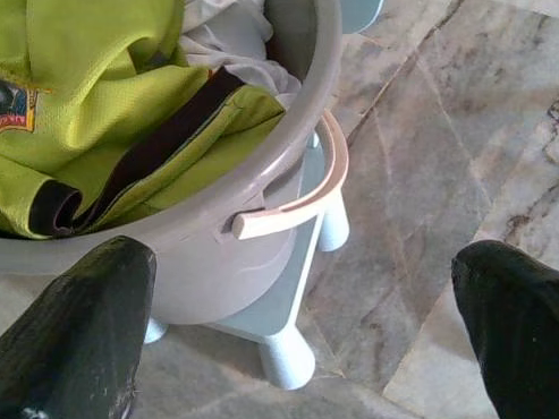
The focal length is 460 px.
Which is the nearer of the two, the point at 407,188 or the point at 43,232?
the point at 43,232

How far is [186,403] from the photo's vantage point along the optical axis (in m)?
0.734

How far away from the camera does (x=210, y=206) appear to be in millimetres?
224

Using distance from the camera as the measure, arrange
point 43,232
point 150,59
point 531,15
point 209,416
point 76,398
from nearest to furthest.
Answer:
point 76,398 < point 43,232 < point 150,59 < point 209,416 < point 531,15

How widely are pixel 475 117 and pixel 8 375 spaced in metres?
1.023

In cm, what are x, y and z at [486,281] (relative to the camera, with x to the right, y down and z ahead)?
(4.0, 1.4, 8.8)

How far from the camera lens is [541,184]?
2.883 feet

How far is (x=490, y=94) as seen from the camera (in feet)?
3.218

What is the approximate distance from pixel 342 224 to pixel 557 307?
733mm

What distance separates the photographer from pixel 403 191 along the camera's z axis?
0.889m

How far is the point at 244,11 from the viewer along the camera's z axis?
1.210 ft

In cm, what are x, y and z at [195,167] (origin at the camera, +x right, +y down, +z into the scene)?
(-5.2, -2.6, 28.1)

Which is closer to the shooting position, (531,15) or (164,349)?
(164,349)

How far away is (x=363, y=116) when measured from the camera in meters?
0.980

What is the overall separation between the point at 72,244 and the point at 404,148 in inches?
31.87

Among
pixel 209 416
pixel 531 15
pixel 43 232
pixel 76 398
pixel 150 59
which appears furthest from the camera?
pixel 531 15

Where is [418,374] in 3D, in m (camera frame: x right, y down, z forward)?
(0.224, 0.267, 0.732)

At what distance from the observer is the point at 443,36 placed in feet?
3.488

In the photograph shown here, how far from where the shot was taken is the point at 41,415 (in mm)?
54

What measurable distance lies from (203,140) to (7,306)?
767 mm

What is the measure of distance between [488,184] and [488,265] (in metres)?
0.876

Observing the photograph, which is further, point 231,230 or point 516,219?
point 516,219

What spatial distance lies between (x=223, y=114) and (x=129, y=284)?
21.0 centimetres
